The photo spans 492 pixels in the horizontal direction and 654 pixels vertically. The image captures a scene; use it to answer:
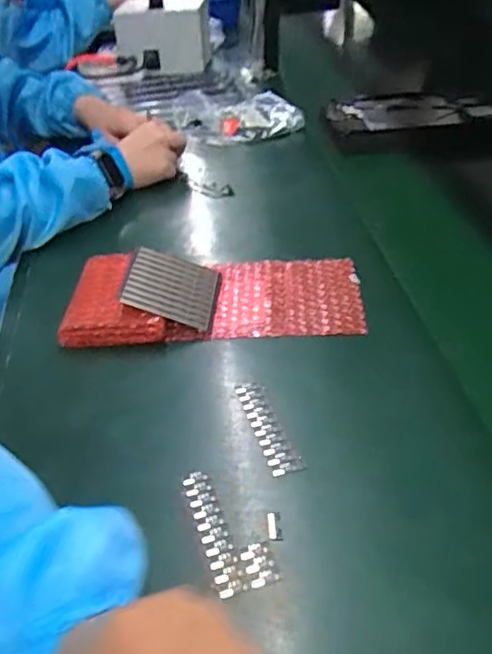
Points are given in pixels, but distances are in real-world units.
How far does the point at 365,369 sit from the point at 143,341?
192 millimetres

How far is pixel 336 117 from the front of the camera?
0.888 m

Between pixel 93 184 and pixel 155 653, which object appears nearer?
pixel 155 653

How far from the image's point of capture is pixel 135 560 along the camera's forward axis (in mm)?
303

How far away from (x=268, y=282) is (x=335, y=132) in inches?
15.79

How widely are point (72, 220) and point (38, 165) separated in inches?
2.67

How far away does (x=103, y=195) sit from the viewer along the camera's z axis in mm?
705

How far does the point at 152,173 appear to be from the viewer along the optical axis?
77.7 centimetres

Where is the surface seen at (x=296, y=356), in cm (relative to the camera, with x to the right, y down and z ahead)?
(4.2, 2.7, 50.4)

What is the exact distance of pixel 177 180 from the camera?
2.600 feet

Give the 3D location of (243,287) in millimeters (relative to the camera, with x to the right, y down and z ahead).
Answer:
(-3, -35, 574)

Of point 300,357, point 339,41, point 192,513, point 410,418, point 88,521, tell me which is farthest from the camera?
point 339,41

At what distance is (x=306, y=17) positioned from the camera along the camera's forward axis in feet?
6.112

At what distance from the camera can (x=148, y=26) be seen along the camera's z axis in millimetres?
1125

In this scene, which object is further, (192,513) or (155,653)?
(192,513)

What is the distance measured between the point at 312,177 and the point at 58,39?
0.723 metres

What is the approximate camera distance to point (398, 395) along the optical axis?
18.52 inches

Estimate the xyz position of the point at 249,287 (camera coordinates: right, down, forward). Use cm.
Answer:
(0.3, -3.4, 57.1)

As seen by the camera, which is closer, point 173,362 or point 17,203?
point 173,362

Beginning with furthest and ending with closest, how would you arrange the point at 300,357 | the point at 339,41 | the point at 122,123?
the point at 339,41
the point at 122,123
the point at 300,357

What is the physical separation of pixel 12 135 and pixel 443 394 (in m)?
0.759

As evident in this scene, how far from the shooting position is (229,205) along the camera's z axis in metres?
0.763

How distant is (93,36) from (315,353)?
3.399ft
